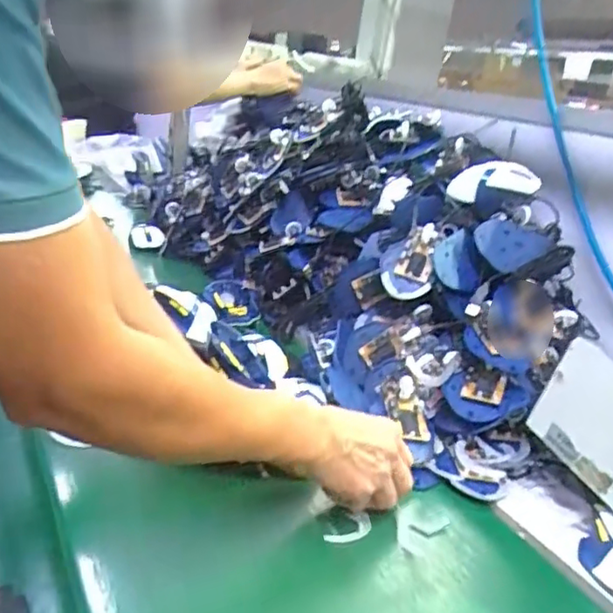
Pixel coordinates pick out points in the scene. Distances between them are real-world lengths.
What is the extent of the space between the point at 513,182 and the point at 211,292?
0.519m

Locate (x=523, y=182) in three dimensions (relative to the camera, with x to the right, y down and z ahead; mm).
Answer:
(334, -190, 946)

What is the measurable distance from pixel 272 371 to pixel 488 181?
1.425ft

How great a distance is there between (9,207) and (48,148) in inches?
1.93

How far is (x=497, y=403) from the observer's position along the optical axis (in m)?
0.736

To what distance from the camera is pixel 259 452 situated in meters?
0.480

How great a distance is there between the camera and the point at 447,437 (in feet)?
2.419

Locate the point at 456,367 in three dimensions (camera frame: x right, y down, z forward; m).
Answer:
(0.191, 0.077, 0.782)

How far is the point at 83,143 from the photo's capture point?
228.1 centimetres

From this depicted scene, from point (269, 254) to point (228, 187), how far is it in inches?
9.59

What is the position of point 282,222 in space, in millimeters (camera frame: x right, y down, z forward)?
(-47, -165, 1199)

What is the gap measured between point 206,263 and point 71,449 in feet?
2.217

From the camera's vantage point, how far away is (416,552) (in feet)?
1.910

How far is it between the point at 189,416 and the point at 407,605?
10.31 inches

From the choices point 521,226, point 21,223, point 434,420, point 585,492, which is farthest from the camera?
point 521,226

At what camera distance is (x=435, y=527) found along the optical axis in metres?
0.606

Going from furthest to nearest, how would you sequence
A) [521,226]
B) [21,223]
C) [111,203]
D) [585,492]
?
[111,203]
[521,226]
[585,492]
[21,223]

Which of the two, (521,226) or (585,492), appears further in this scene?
(521,226)

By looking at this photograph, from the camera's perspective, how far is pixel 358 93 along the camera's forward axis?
4.304 ft

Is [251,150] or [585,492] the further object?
[251,150]

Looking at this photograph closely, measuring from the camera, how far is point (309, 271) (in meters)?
1.041

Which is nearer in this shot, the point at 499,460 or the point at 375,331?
the point at 499,460

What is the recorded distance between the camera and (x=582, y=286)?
880mm
